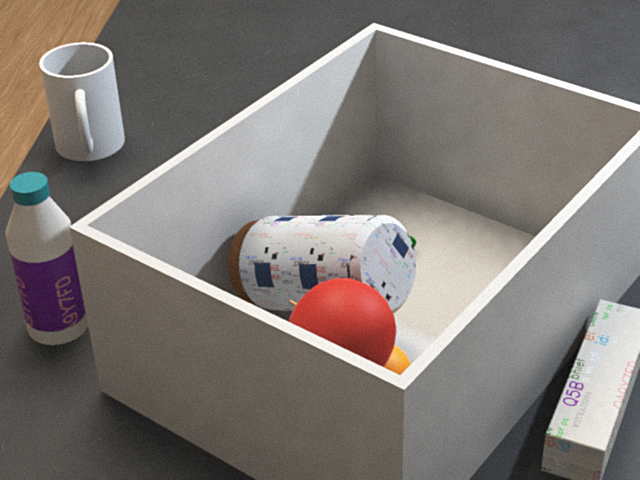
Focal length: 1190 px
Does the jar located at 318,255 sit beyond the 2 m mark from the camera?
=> No
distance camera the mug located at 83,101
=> I'd say 1.205 m.
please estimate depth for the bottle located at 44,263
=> 0.985 m from the camera.
